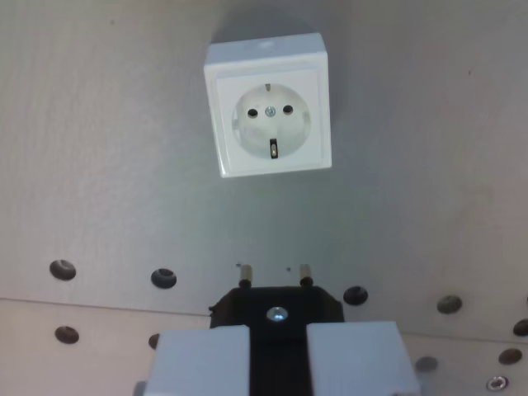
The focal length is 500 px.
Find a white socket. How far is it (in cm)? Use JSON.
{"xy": [266, 82], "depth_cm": 24.3}
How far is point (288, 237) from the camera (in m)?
0.345
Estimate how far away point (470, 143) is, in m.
0.315
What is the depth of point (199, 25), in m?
0.278
